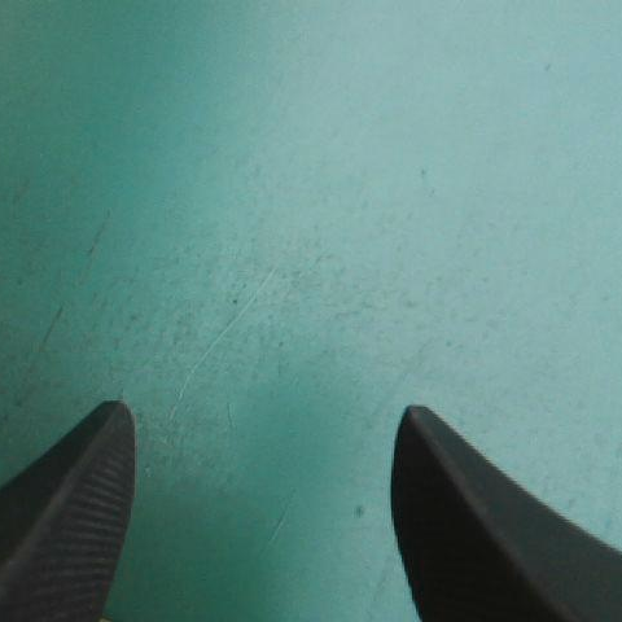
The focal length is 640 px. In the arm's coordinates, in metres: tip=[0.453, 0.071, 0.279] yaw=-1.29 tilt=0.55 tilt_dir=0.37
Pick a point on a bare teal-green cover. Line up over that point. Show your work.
Bare teal-green cover: pixel (297, 195)
Spot straight below the gripper: (276, 420)
Offset right in the picture ≈ 0.009 m
Offset up in the picture ≈ 0.112 m
Picture right, in the arm's axes = (cos(yaw), sin(yaw)) = (cos(-1.29), sin(-1.29)) = (0.277, -0.961)
Picture up, in the arm's axes = (-sin(yaw), cos(yaw)) = (0.961, 0.277)
Move = offset right × picture right + offset up × picture up = 0.009 × (0.277, -0.961) + 0.112 × (0.961, 0.277) = (0.110, 0.022) m
Target = tip + move = (0.453, 0.071) + (0.110, 0.022) = (0.563, 0.093) m
Distance to move = √(0.110² + 0.022²) = 0.112 m
Lined up before the move (within 0.02 m)? 0.112 ≥ 0.02, so no
